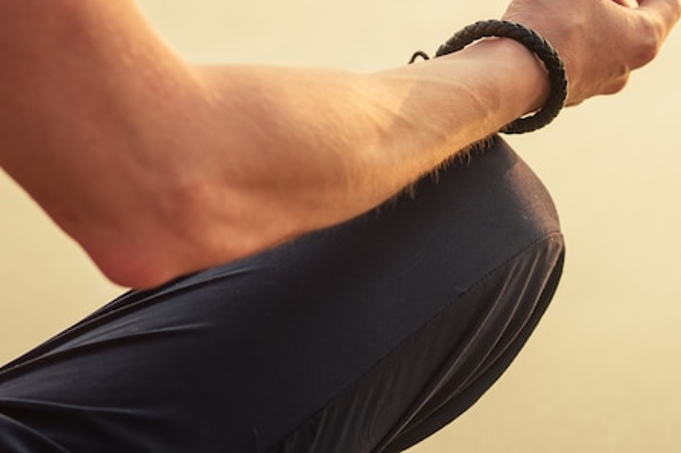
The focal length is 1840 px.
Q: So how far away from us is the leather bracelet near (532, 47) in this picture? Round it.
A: About 102 cm
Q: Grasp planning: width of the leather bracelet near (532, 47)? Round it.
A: About 7 cm
